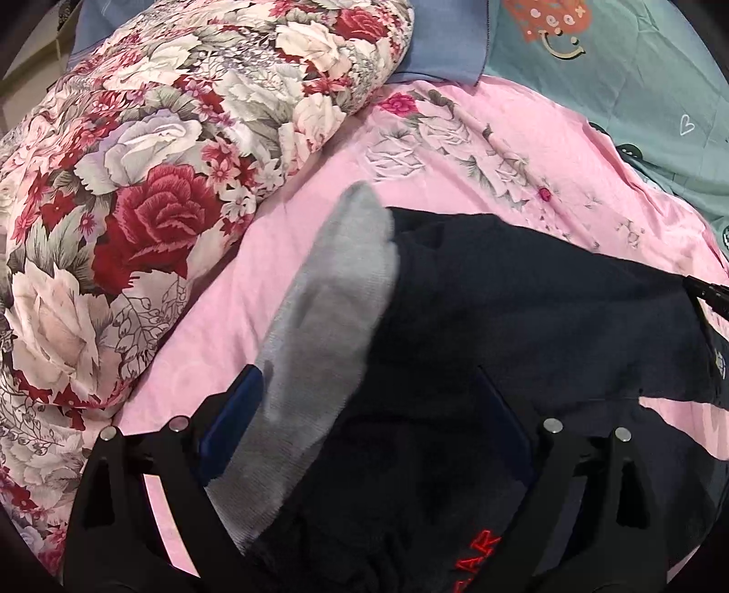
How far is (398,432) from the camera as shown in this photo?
4.42 inches

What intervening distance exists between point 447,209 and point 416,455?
0.174m

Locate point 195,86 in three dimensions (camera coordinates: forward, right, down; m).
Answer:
(0.115, -0.104, -0.126)

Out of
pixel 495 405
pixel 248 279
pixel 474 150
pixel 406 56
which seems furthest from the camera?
pixel 406 56

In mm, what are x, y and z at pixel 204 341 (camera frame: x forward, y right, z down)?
(144, -94, 30)

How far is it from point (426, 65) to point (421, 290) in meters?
0.371

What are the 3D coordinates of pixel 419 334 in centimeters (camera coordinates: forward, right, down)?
(13.2, 2.6, 2.1)

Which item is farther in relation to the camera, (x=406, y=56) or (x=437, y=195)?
(x=406, y=56)

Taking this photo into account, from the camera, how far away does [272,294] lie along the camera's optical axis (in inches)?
6.35

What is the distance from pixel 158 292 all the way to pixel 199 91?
12.2cm

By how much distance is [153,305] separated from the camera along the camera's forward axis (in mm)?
120

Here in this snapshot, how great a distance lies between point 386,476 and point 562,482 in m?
0.076

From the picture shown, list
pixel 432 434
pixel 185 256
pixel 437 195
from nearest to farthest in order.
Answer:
pixel 432 434
pixel 185 256
pixel 437 195

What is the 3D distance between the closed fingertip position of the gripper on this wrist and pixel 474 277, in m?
0.071

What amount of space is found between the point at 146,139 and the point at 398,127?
0.233 m

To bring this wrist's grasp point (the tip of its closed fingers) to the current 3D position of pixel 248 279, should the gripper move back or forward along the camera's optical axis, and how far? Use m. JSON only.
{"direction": "forward", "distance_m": 0.032}

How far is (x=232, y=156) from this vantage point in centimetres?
13.8

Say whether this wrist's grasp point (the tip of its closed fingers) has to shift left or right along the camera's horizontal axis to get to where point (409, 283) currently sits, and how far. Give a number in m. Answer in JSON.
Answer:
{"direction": "right", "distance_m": 0.023}

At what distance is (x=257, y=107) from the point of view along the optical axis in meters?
0.142

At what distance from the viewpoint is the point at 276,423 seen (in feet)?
0.358

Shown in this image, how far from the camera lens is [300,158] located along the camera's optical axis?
199mm

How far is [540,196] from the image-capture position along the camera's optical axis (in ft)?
0.728

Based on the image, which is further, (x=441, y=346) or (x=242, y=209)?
(x=242, y=209)

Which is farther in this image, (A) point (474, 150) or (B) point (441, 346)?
(A) point (474, 150)

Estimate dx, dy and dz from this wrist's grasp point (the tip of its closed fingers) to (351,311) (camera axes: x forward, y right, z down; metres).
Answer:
(0.004, -0.006, -0.025)

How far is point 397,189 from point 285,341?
149mm

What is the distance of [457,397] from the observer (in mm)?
117
